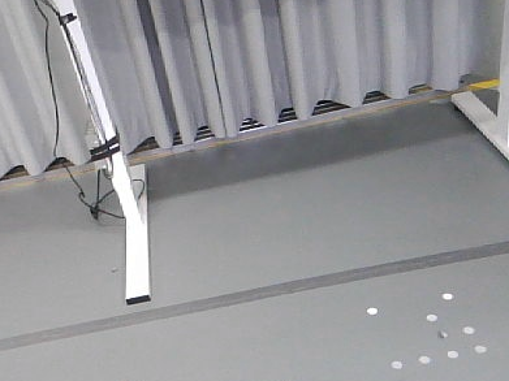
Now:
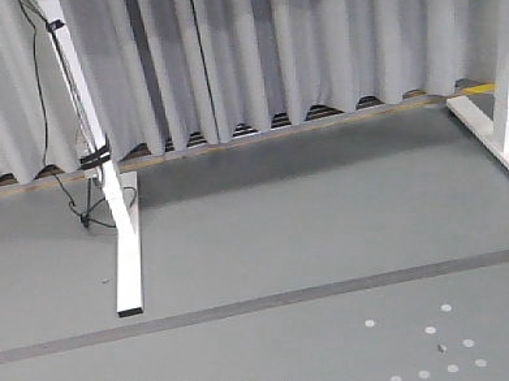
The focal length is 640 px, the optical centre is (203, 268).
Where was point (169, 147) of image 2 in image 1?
[178, 141]
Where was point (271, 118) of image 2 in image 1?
[278, 113]
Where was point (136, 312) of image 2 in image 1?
[144, 300]
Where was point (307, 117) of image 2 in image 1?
[314, 112]
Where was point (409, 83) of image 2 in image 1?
[414, 79]
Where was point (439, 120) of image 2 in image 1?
[443, 114]
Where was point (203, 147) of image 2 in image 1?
[211, 141]
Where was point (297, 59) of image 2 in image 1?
[304, 54]
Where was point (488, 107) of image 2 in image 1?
[492, 102]
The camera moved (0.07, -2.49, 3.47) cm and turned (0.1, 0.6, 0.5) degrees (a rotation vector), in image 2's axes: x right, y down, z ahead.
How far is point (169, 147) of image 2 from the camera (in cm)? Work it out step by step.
Same point in image 1: (178, 141)
Lens distortion: small
With the camera's turn undone = (178, 141) rotated by (-0.1, -0.6, -0.5) degrees = (170, 142)
Shift in y = 142 - 147 = -5 px, too small to triangulate
Depth ≈ 211.8 cm
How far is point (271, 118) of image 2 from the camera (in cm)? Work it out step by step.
Same point in image 1: (278, 113)
Lens distortion: small
With the camera's turn undone = (278, 113) rotated by (-0.1, -0.6, -0.5) degrees = (270, 114)
Shift in y = 114 - 118 = -4 px, too small to triangulate
Depth ≈ 209.3 cm
